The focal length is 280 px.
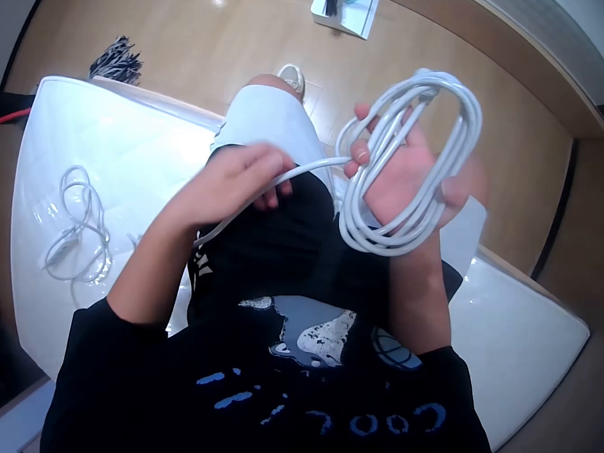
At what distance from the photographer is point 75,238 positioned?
0.53m

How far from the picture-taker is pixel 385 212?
0.29 metres

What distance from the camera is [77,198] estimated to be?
503 mm

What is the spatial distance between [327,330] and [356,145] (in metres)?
0.21

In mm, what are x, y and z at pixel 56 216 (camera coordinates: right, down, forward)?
(-636, -17, 516)

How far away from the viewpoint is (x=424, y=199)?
259 mm

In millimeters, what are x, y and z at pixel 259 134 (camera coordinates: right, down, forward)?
(-58, -131, 379)

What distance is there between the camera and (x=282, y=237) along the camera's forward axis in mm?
393

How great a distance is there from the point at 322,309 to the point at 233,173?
0.619 feet

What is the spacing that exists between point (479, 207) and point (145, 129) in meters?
0.64

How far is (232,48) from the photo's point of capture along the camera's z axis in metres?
0.88

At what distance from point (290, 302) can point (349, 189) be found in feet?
0.50

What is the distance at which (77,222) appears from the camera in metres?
0.50

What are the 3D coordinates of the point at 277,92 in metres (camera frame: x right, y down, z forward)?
(-0.035, -0.210, 0.402)

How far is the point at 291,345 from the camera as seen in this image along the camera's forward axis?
0.29 metres

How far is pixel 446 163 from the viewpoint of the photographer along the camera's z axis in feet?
0.78
